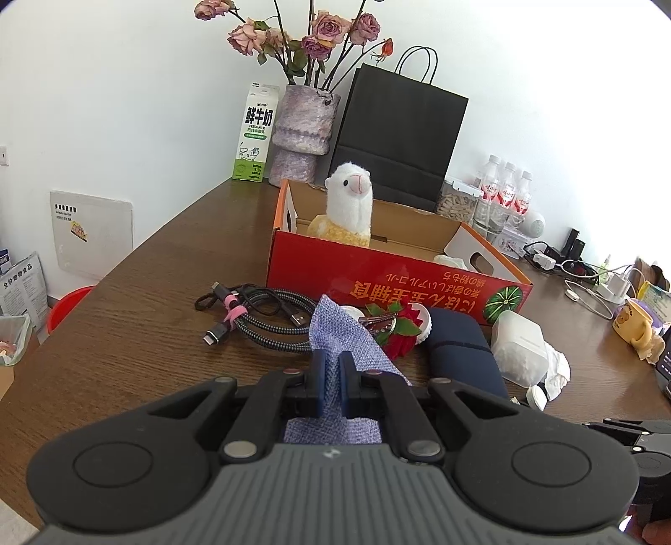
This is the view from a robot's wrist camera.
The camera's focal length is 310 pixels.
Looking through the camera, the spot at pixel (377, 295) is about 0.33 meters away.
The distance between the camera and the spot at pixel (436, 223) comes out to 0.54 meters.
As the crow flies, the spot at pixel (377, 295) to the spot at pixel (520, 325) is 0.17 meters.
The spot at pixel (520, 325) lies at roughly 0.31 meters from the camera.
